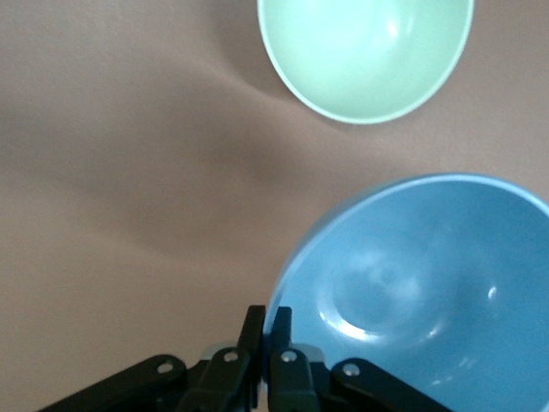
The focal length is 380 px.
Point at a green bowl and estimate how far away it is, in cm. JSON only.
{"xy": [365, 38], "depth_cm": 27.1}
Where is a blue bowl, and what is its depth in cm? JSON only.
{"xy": [447, 280], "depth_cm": 18.5}
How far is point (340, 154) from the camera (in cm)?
30.6
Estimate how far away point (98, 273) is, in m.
0.297
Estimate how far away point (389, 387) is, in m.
0.102
